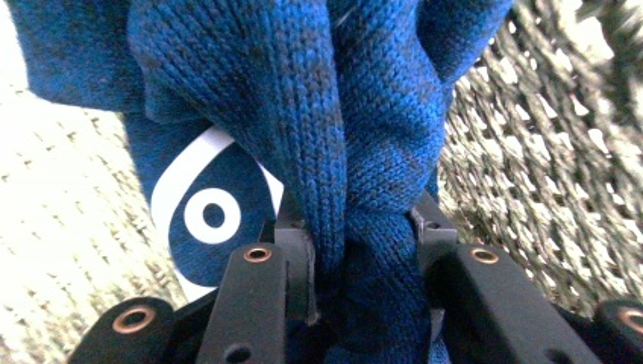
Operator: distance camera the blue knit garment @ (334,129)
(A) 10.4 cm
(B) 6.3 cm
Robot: B
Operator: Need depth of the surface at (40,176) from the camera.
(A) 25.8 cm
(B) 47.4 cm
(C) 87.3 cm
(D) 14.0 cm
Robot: D
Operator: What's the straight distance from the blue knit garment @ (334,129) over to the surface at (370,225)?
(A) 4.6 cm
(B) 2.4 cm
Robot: B
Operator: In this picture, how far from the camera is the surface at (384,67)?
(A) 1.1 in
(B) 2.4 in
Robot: B
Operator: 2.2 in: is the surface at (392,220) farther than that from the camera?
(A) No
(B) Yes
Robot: B
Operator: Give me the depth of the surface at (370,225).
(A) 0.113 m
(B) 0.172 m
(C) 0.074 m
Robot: C
